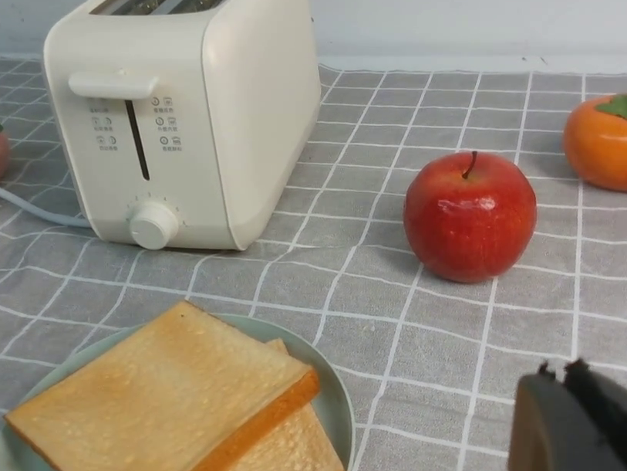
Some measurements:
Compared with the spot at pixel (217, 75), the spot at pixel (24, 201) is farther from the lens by 17.1 centimetres.
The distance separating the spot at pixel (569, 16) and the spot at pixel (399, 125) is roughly 22.3 centimetres.
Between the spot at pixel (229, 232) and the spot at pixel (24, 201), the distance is 22.2 centimetres.
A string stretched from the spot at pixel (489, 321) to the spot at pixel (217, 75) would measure 22.1 centimetres.
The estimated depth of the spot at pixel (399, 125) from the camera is 66.4 centimetres.
